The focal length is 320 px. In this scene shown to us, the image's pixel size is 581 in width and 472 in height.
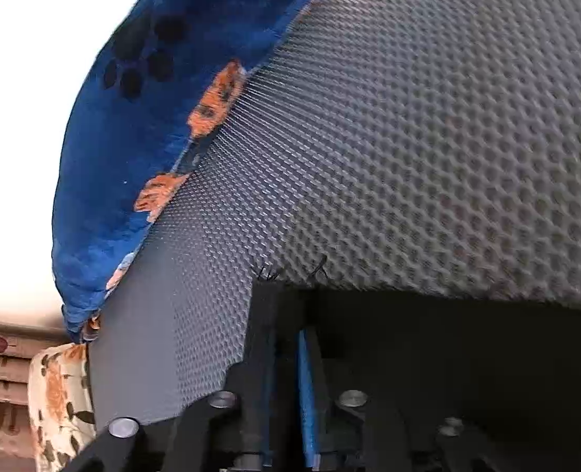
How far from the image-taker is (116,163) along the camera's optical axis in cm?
21.6

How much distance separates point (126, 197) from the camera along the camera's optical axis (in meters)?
0.240

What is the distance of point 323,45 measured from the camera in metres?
0.143

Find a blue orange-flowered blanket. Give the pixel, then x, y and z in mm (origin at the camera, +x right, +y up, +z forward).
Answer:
(160, 108), at (-82, 83, 184)

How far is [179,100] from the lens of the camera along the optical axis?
0.180 meters

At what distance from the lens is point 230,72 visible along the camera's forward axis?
172 millimetres

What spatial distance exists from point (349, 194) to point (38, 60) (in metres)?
0.382

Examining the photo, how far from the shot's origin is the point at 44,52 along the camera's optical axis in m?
0.239

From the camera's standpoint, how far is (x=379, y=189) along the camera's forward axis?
0.356 feet

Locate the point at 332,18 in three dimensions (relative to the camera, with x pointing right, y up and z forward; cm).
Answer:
(2.2, 11.5, 14.0)

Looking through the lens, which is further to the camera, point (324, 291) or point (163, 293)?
point (163, 293)

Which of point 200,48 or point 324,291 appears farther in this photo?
point 200,48

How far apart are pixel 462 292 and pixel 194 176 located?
0.210 metres

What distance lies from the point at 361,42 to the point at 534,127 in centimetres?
8.7

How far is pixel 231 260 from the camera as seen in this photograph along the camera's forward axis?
175 millimetres

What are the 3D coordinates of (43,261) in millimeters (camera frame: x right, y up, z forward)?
(-566, -50, 579)

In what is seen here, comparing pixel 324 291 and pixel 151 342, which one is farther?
pixel 151 342

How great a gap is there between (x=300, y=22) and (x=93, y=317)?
2.071ft
